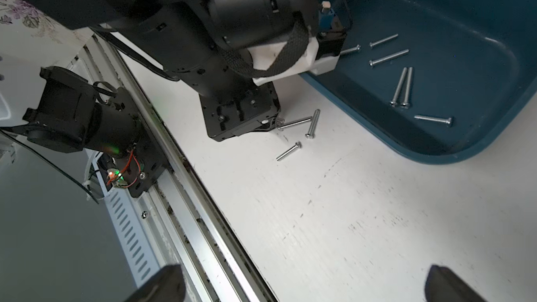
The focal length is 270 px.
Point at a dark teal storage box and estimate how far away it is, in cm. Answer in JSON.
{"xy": [483, 25], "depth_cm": 26.7}
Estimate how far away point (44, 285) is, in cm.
41.3
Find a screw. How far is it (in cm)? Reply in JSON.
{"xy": [314, 121], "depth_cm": 31.7}
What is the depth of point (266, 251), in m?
0.295
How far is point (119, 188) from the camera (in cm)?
40.9
